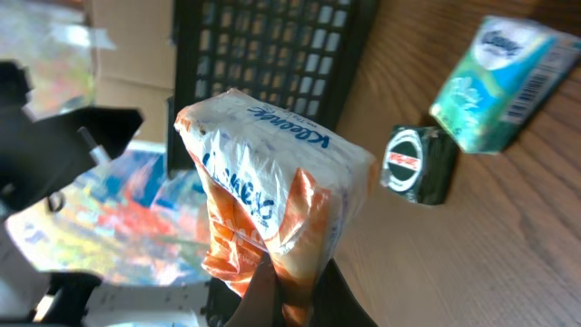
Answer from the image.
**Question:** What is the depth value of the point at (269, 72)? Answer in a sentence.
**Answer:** I'd say 45.2 centimeters.

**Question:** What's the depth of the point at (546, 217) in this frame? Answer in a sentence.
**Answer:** It's about 15.9 centimeters away.

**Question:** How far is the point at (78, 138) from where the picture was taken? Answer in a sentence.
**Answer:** It's roughly 32.2 centimeters from the lens.

